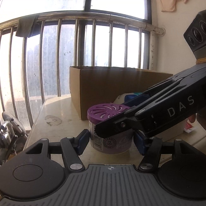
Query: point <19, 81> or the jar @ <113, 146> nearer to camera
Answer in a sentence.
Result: Comparing how far point <19, 81> and the jar @ <113, 146> are from the camera, the nearer is the jar @ <113, 146>.
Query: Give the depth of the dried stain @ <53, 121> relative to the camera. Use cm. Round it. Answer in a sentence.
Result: The dried stain @ <53, 121> lies at roughly 25 cm from the camera.
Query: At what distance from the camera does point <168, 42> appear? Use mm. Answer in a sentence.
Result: The estimated depth of point <168, 42> from the camera is 745 mm.
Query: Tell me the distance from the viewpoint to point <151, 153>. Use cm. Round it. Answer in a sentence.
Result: From the viewpoint of this photo, point <151, 153> is 7 cm away.
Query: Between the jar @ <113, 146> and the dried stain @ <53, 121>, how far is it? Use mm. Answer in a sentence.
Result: The direct distance between the dried stain @ <53, 121> and the jar @ <113, 146> works out to 176 mm.
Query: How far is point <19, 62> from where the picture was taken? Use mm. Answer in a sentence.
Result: Point <19, 62> has a depth from the camera of 623 mm.
